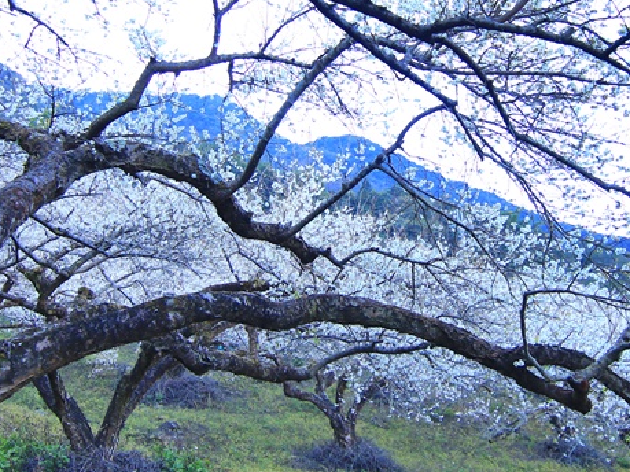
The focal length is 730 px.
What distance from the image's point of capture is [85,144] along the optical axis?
4.45 metres

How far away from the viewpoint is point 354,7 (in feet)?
10.8

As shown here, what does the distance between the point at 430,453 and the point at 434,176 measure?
15.5 m

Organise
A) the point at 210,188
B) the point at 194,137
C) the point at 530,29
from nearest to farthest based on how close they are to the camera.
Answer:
the point at 530,29, the point at 210,188, the point at 194,137

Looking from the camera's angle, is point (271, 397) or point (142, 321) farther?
point (271, 397)

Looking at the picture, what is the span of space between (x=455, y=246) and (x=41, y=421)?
1214 centimetres

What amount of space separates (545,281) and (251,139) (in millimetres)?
4850

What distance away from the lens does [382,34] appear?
14.7ft

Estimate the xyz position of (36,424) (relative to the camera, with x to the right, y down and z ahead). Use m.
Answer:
(-5.05, 3.40, 14.49)

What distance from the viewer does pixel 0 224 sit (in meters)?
3.58

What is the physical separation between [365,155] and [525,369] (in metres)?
1.92

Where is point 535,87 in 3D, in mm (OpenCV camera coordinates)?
(1209, -812, 3831)

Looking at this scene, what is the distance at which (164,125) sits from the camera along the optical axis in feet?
29.4

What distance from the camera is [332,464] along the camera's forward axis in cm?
1640

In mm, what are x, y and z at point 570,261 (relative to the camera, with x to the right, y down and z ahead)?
(1415, 138, 3951)

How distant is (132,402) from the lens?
10.3 m

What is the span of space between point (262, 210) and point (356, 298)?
52.0 ft

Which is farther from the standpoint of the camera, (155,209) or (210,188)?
(155,209)

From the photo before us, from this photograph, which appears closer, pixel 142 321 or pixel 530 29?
pixel 530 29

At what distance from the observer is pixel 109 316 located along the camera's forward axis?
12.0 feet

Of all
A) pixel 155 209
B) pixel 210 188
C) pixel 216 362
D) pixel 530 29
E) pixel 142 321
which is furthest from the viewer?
pixel 155 209

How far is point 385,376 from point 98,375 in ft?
31.8

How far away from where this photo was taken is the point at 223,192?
4.81 m
